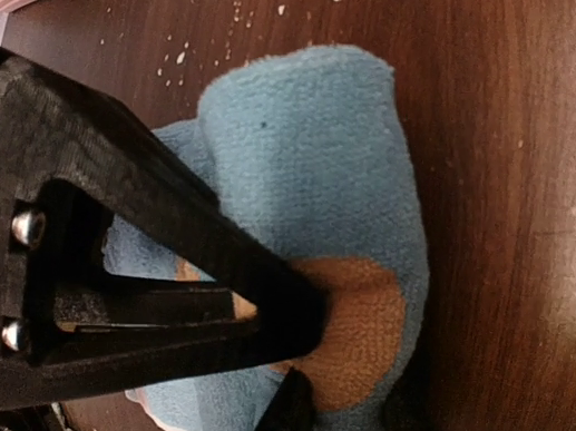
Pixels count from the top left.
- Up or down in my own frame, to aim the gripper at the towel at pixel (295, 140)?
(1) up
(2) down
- (1) up
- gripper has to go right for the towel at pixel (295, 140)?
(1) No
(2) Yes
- (1) No
